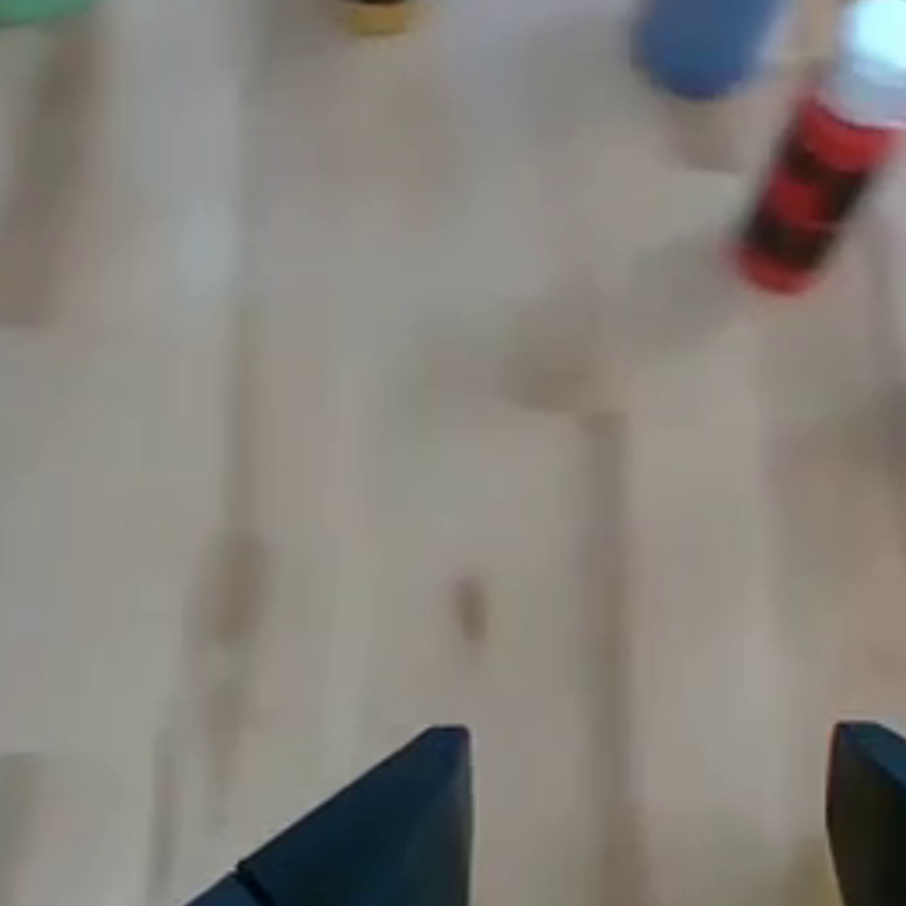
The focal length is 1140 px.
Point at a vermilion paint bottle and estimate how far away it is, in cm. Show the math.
Location: (858, 110)
Opposite edges: (790, 120), (881, 166)
Span in pixels = √((881 − 790)² + (166 − 120)²) = 102 px
Physical span ≈ 2.9 cm
Distance from the camera = focal length × physical span / span in pixels = 1140 × 2.9 / 102 = 32.4 cm
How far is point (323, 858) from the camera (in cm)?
7.7
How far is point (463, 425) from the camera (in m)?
0.355
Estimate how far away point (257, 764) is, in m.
0.313
